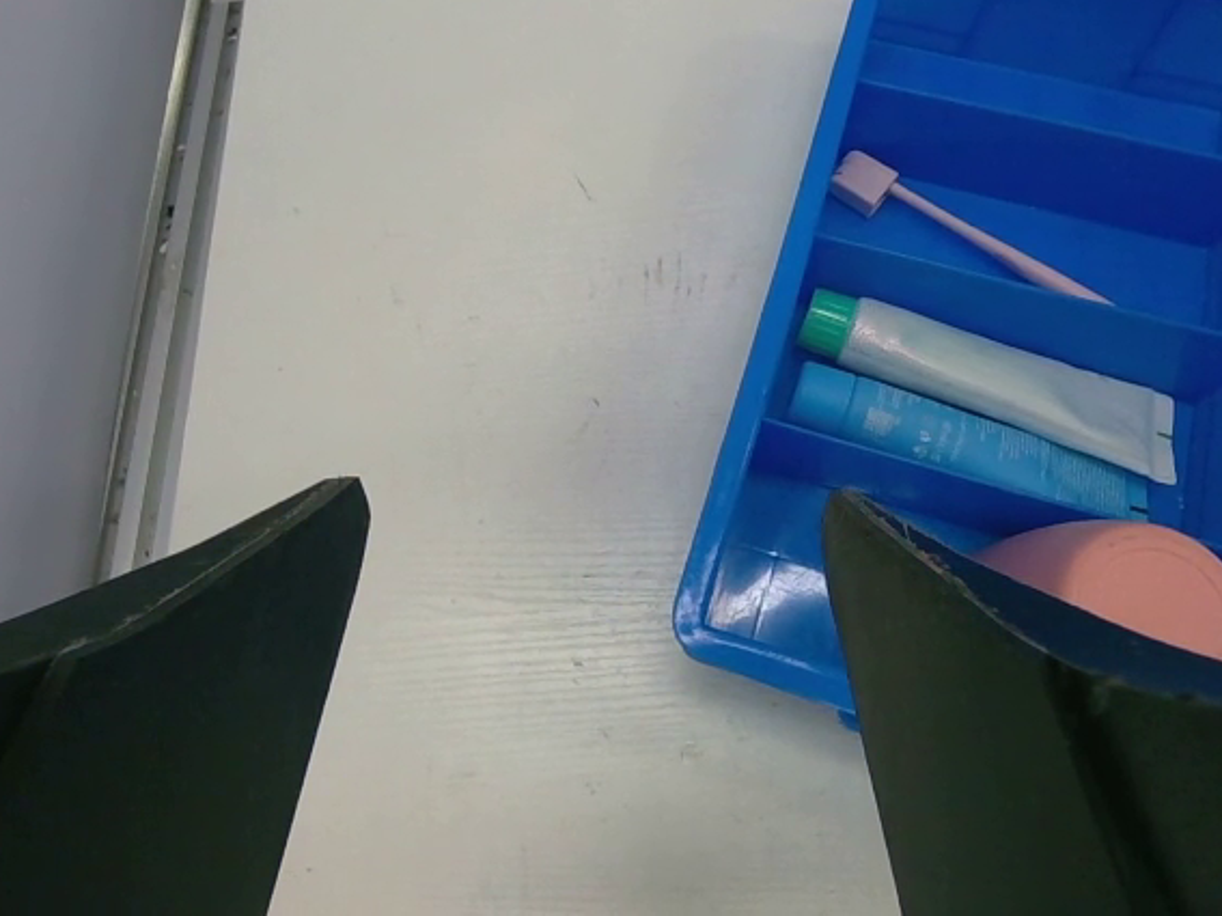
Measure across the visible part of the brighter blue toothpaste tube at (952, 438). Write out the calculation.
True size ≈ 14.8 cm
Edge pixels: (796, 391), (1145, 496)
Apparent size = sqrt((1145 - 796)^2 + (496 - 391)^2) = 364 px
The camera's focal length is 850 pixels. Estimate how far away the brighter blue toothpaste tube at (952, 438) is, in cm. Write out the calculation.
Depth = focal length * true size / apparent size = 850 * 14.8 / 364 = 34.6 cm
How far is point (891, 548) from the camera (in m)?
0.112
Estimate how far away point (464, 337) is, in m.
0.403
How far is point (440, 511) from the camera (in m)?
0.374
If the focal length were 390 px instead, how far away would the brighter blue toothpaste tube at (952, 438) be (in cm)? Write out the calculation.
Depth = focal length * true size / apparent size = 390 * 14.8 / 364 = 15.9 cm
